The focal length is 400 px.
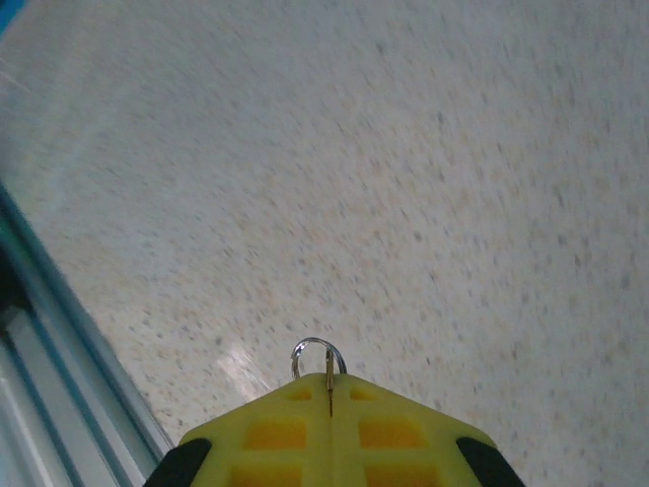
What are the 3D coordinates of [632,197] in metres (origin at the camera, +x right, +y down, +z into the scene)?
(0.147, -0.024, 0.189)

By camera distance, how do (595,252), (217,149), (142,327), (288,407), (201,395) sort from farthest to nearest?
(217,149) > (142,327) > (201,395) > (595,252) > (288,407)

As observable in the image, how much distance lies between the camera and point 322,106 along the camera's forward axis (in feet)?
0.887

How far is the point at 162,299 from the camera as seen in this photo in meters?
0.274

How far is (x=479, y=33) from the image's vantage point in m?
0.243

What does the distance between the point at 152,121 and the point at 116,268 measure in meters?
0.127

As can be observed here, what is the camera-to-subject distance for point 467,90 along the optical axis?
23.5 cm

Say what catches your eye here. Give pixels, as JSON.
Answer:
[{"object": "tiny key", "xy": [328, 361]}]

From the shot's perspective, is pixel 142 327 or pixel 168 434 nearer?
pixel 168 434

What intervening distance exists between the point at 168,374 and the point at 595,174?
27.2 cm

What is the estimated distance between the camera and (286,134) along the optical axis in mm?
275

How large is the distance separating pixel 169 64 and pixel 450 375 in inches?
13.10

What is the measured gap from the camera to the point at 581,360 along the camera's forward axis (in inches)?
7.02

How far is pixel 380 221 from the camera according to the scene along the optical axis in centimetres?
23.2

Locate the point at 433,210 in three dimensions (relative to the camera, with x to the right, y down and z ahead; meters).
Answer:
(0.060, -0.021, 0.222)

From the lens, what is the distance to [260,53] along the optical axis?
12.08 inches

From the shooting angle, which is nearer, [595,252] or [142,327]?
[595,252]

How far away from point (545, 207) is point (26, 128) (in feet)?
1.548
